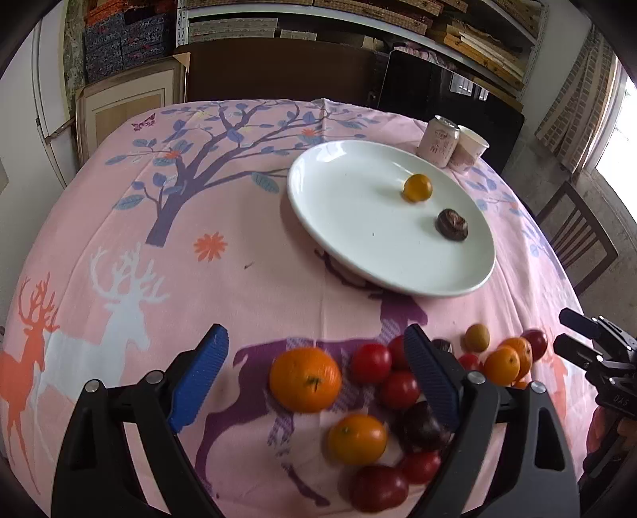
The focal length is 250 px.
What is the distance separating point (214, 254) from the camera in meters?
0.209

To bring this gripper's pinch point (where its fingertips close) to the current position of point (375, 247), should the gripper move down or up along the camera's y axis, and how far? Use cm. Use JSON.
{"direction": "up", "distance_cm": 5.0}

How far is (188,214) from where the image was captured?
233mm

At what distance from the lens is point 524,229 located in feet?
1.042

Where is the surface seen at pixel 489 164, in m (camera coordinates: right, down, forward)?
(1.066, -0.602, 1.134)

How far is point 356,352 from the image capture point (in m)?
0.163

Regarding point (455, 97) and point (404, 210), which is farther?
point (455, 97)

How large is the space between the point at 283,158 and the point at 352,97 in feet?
2.956

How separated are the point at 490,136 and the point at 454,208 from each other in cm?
125.9

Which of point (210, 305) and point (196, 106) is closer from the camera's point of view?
point (210, 305)

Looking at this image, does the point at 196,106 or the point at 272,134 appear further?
the point at 196,106

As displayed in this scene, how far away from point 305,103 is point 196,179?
331 mm

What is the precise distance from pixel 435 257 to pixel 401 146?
0.283 m

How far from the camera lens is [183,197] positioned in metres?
0.248

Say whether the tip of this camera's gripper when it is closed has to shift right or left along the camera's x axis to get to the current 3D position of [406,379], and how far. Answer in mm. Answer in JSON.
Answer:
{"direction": "right", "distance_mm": 63}

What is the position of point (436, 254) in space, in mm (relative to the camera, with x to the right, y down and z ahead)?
(135, -10, 250)

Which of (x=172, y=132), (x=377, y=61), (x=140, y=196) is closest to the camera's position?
(x=140, y=196)

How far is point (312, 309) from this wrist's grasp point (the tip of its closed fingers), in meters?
0.064

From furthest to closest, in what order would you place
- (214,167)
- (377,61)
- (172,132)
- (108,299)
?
(377,61), (172,132), (214,167), (108,299)

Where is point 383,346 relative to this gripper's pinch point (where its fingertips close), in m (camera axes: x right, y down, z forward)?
(0.049, 0.025, 0.032)

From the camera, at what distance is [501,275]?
259mm

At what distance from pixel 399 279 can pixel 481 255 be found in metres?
0.121

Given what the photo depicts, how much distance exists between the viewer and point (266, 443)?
0.427 ft

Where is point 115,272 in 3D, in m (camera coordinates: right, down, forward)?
(-0.190, 0.010, 0.176)

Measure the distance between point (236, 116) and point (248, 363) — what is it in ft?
1.407

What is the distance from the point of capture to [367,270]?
0.180m

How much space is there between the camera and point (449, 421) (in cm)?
6.0
